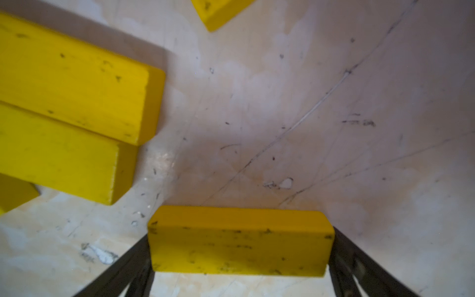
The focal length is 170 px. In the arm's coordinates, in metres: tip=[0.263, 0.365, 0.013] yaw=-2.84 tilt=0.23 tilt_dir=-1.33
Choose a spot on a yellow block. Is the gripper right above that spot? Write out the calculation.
Yellow block: at (239, 248)
Where the gripper would land: (238, 242)
Offset right in the image: about 0.000 m
Offset up in the image: about 0.008 m (as if seen from straight overhead; perspective puts the point's pixel below the landing spot)
Image right, in the arm's axes = (cos(yaw), sin(yaw)) = (cos(-2.84), sin(-2.84)) = (-0.955, -0.297)
Image up, in the arm's axes = (-sin(yaw), cos(yaw)) = (0.297, -0.955)
Move = offset right * image right + offset up * image up = 0.000 * (-0.955, -0.297) + 0.008 * (0.297, -0.955) = (0.002, -0.008) m
Goal = tip + move = (0.263, 0.365) + (0.002, -0.008) = (0.265, 0.357) m
Distance to move = sqrt(0.002^2 + (-0.008)^2) = 0.008 m
Lined up (within 0.02 m)? 0.008 < 0.02, so yes
